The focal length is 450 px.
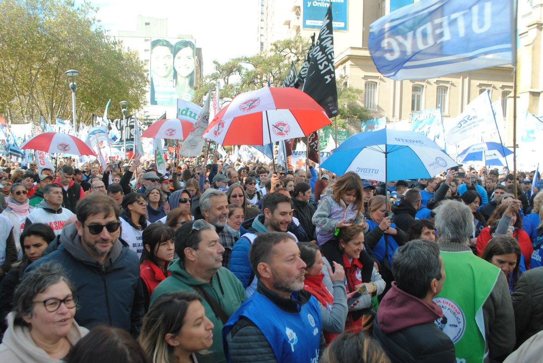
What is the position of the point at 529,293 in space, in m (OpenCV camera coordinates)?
(1.76, 0.76, 3.06)

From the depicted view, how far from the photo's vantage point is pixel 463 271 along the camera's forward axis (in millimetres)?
2914

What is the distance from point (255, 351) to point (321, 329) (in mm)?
588

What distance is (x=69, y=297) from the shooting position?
7.69 feet

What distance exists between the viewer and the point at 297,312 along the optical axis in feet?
8.09

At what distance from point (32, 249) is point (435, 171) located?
15.6ft

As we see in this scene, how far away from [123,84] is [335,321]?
40.1 metres

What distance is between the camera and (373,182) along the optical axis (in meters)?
13.3

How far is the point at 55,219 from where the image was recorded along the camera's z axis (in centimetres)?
547

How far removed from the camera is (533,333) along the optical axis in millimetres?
3086

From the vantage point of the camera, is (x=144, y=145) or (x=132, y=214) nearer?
(x=132, y=214)

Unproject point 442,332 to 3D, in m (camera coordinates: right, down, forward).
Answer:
(0.90, 0.80, 2.38)

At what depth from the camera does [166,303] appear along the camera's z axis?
2.30m

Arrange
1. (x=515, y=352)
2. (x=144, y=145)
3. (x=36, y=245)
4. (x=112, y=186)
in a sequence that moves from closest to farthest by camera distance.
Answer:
(x=515, y=352) < (x=36, y=245) < (x=112, y=186) < (x=144, y=145)

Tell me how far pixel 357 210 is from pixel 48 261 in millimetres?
3102

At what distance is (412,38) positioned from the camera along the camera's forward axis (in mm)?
3918

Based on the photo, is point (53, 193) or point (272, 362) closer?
point (272, 362)

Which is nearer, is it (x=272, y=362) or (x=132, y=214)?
(x=272, y=362)

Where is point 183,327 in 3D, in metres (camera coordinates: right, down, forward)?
(-0.45, 0.74, 2.27)

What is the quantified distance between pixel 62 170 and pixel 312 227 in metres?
5.16

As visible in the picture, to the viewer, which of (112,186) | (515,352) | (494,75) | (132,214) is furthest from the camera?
(494,75)

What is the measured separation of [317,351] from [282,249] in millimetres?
602

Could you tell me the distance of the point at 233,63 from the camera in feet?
116
